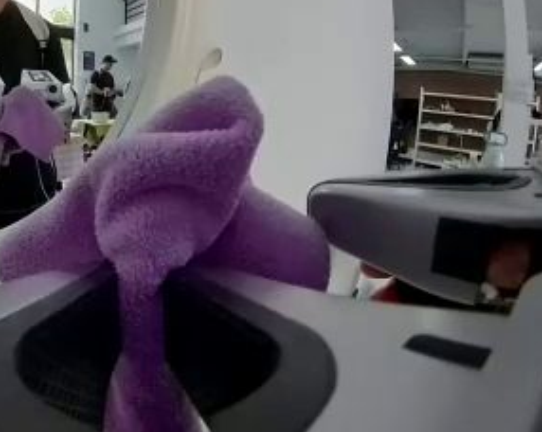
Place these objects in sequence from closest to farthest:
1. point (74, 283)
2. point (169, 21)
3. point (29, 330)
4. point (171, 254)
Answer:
point (29, 330) → point (74, 283) → point (171, 254) → point (169, 21)

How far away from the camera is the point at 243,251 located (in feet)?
0.390

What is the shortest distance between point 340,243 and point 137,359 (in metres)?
0.104

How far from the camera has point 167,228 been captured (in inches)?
3.77

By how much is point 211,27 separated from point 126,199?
0.994 ft

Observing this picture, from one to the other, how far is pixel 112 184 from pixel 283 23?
0.483 m

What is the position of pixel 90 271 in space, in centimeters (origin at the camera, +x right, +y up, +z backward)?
(-5.7, -2.2, -8.5)

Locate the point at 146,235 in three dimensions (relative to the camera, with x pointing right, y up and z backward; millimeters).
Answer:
(-40, -8, -93)

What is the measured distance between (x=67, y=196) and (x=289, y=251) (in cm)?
8.9

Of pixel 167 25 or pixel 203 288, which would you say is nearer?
pixel 203 288

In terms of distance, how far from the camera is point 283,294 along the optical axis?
0.090 meters

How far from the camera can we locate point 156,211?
93 millimetres

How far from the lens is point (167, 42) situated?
25.0 centimetres

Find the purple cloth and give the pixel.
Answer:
(167,213)

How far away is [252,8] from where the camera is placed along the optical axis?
358mm

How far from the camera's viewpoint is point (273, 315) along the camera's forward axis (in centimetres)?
7.9

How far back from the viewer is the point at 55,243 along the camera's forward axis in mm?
85

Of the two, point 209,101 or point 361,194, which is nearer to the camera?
point 209,101
